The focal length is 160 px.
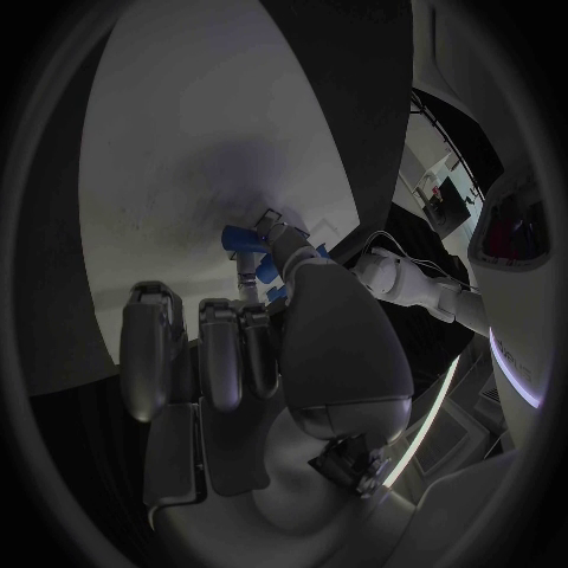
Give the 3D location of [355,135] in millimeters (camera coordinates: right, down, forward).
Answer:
(68, -106, 110)

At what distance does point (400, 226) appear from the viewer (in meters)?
1.064

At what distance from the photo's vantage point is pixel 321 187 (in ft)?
0.494

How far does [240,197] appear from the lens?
4.25 inches

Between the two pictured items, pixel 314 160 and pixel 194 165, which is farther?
pixel 314 160

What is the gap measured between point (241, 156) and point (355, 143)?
0.363 ft

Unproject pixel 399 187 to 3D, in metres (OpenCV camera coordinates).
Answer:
(1.073, -0.695, 1.099)

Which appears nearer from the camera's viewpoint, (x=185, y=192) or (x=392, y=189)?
(x=185, y=192)

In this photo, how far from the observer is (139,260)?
91 mm

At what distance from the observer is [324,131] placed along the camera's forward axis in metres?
0.095

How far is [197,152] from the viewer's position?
0.065 metres

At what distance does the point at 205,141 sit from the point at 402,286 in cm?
49.8

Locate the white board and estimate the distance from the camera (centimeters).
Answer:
(178, 155), 6.0 centimeters

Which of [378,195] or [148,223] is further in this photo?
[378,195]

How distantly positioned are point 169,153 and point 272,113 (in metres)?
0.057

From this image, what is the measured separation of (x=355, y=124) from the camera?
99 mm

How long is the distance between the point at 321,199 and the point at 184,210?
14.1 cm

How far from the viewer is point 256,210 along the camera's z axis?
0.127m
